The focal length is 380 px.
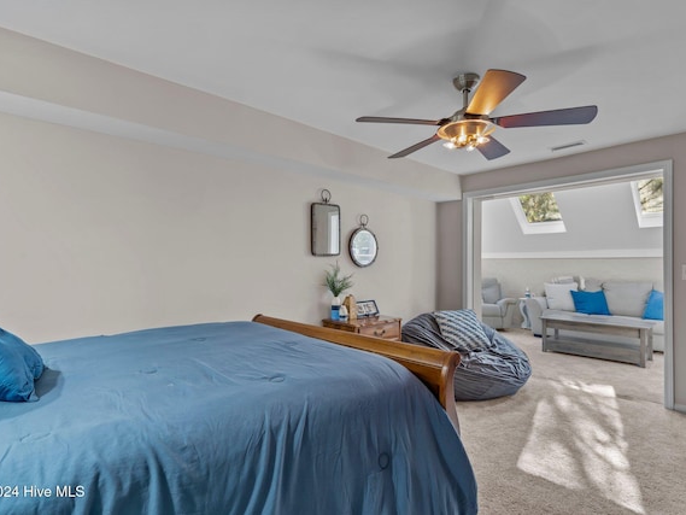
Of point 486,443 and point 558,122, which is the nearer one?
point 558,122

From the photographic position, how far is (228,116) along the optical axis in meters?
2.77

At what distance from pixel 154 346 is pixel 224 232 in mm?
1379

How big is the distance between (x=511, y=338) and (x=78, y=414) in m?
6.23

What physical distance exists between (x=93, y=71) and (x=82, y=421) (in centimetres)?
208

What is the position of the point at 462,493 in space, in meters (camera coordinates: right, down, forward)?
(0.47, 0.93, 1.46)

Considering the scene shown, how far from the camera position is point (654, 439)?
8.34ft

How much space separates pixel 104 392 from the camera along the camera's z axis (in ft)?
4.03

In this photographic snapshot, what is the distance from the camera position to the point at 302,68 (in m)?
2.29

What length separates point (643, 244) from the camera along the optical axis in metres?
5.68

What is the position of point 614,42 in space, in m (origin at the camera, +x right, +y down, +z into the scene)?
(1.42, -1.12, 1.92)

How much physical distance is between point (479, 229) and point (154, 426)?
4.53 m

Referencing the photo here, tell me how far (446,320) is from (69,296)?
311 cm

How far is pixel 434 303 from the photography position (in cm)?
497

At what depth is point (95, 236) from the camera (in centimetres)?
253

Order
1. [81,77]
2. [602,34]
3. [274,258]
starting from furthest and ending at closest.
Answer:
[274,258] > [81,77] > [602,34]

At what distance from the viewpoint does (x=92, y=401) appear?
1.16 m

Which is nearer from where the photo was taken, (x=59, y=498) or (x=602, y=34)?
(x=59, y=498)

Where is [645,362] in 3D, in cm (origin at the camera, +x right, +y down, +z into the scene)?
(372, 129, 449)

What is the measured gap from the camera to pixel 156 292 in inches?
109

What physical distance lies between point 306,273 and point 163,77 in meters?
1.91

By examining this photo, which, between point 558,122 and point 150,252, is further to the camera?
point 150,252

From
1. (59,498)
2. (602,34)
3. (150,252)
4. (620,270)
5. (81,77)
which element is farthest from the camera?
(620,270)
